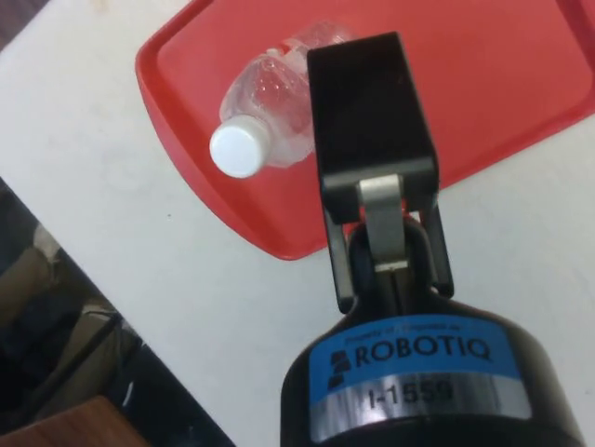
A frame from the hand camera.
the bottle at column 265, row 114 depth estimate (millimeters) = 336
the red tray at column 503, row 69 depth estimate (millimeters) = 460
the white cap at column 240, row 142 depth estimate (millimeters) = 306
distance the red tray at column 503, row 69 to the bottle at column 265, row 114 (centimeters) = 23.1
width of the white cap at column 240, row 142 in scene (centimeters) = 3.3
